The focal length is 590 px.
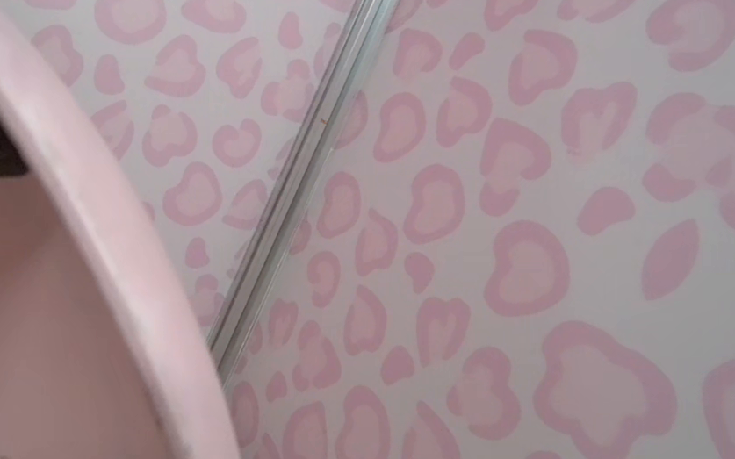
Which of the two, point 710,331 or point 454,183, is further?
point 454,183

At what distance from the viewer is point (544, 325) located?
1.583ft

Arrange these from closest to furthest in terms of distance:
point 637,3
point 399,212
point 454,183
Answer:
1. point 637,3
2. point 454,183
3. point 399,212

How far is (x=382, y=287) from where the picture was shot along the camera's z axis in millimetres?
599

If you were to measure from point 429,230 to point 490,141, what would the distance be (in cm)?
9.1

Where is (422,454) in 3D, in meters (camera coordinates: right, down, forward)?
(0.039, 0.172, 0.527)

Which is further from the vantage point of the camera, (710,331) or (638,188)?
(638,188)

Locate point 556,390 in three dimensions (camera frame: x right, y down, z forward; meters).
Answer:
(0.125, 0.103, 0.466)

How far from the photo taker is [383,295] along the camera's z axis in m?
0.597

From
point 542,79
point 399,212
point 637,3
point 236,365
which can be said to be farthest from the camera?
point 236,365

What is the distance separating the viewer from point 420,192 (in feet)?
1.946

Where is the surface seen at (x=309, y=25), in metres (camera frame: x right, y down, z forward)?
(-0.068, -0.216, 0.656)

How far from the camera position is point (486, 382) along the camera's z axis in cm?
50.4

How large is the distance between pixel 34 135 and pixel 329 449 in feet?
1.911

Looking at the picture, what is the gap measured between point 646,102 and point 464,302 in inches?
7.59

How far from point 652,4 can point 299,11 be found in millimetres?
330

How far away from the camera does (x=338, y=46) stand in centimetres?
68.1

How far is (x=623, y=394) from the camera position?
17.15 inches

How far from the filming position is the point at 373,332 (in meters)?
0.596

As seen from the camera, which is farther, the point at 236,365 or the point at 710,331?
the point at 236,365

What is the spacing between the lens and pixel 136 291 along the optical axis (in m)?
0.059

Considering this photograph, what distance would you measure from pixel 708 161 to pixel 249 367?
1.629 feet

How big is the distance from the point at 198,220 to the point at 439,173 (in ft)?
0.909
